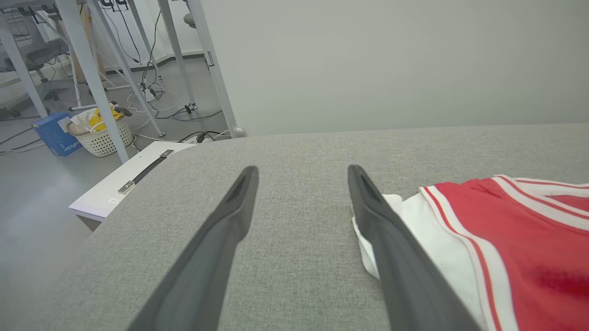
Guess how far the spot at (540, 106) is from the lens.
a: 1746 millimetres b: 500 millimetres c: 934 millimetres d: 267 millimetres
b
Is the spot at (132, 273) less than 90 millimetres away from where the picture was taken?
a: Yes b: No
b
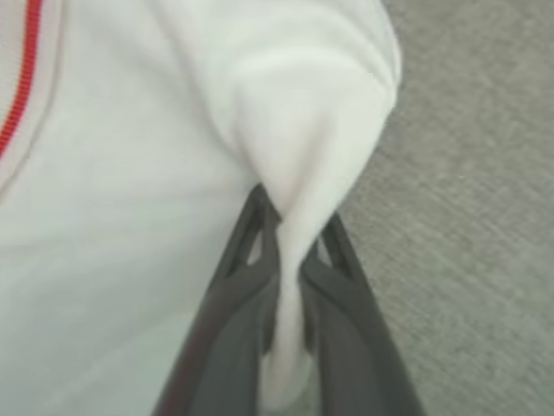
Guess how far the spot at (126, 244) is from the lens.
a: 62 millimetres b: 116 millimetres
b
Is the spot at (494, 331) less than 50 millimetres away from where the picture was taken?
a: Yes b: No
b
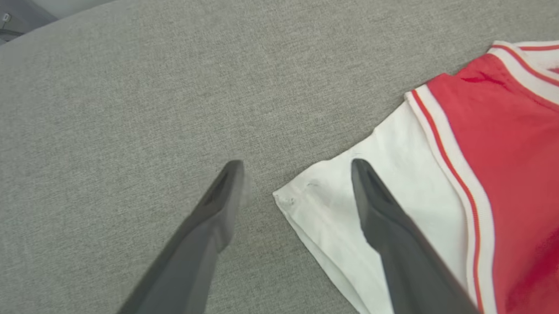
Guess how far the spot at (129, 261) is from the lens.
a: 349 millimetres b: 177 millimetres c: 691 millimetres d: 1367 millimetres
b
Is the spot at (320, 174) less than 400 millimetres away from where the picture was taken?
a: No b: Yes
b
